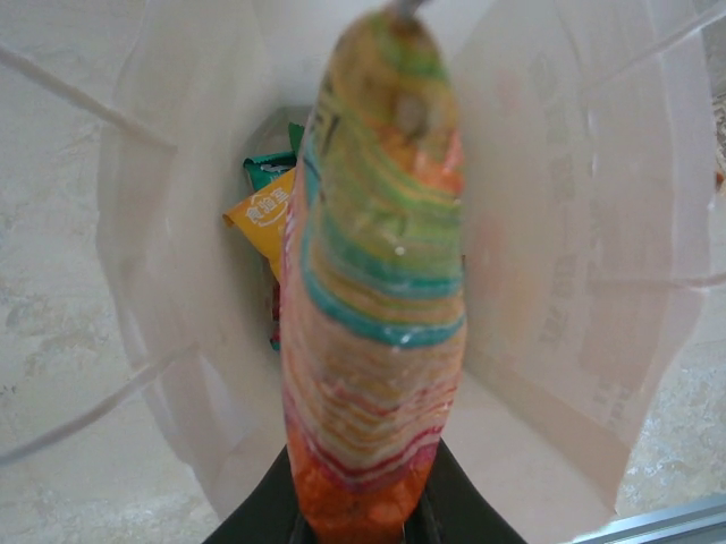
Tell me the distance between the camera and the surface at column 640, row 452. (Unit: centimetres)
41.3

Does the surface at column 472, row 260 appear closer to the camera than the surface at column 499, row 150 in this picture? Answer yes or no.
No

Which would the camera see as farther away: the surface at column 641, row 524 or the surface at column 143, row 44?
surface at column 641, row 524

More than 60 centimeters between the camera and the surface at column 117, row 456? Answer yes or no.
No

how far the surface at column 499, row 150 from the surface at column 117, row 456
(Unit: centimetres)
38.3

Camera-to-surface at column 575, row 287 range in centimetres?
20.0

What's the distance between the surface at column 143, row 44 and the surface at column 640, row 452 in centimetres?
57.1

